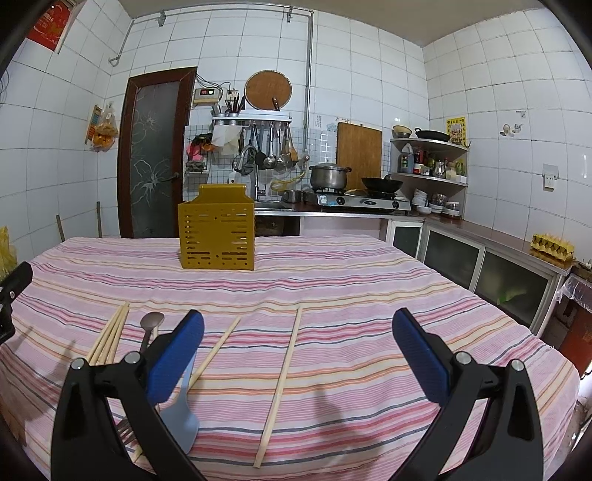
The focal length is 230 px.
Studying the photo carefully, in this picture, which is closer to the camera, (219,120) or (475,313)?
(475,313)

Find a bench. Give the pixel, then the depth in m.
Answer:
[333, 289], 0.365 m

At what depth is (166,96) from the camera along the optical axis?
1331 mm

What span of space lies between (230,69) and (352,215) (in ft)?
4.914

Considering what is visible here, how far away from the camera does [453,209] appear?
159.1 cm

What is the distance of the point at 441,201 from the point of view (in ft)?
5.665

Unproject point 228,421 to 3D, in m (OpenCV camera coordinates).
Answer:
(-0.053, 0.139, 0.132)

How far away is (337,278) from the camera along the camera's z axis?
1.336ft

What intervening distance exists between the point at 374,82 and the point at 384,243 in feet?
6.163

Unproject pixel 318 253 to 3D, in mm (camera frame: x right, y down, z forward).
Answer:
(50, 25, 537)

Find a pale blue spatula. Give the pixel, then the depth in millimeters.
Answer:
[181,414], 127 millimeters

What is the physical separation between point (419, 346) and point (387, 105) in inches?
89.47

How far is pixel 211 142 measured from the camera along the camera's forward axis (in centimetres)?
137.8

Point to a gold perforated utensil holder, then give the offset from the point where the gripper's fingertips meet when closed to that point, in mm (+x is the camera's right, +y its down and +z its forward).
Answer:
(217, 237), offset (-154, -48, 289)

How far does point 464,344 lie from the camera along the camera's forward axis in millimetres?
206

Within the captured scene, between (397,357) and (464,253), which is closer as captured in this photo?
(397,357)

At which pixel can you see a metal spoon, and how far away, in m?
[151,324], 0.235 m

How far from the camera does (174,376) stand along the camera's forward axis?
0.230ft

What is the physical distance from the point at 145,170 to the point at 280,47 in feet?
4.982

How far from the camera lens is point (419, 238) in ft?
4.861

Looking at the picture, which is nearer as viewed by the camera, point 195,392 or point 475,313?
point 195,392
